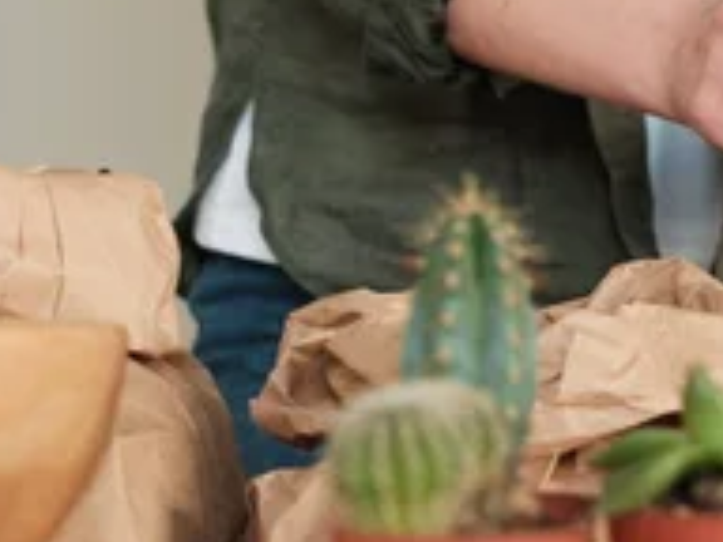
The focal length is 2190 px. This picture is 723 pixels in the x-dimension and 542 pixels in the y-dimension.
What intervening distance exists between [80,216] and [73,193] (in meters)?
0.01

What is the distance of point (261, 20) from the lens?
1317 mm

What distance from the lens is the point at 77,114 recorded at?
2.05 meters

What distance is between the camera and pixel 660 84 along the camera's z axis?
1029 mm

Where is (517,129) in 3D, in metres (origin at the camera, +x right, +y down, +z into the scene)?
(0.09, -0.08, 1.28)

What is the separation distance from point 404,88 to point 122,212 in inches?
14.4

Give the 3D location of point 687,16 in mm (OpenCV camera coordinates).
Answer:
(152, -119, 1014)

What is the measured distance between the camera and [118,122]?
6.77 ft

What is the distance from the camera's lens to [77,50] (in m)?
2.05

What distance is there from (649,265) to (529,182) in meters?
0.32

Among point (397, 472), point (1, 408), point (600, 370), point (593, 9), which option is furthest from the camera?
point (593, 9)

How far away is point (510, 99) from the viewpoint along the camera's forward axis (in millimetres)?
1277

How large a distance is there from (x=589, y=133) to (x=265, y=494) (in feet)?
1.55

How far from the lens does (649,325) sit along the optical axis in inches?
34.4

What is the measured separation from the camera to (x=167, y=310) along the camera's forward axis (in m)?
0.95

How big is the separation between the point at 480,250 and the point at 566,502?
0.07m

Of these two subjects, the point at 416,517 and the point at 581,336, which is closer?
the point at 416,517

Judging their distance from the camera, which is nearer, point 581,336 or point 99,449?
point 99,449

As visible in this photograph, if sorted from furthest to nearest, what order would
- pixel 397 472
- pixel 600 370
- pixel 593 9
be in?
pixel 593 9, pixel 600 370, pixel 397 472

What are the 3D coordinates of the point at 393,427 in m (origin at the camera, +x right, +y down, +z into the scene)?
(0.01, 0.04, 0.56)

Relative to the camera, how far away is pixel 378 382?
876 millimetres

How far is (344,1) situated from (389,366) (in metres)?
0.33

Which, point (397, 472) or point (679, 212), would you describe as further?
point (679, 212)
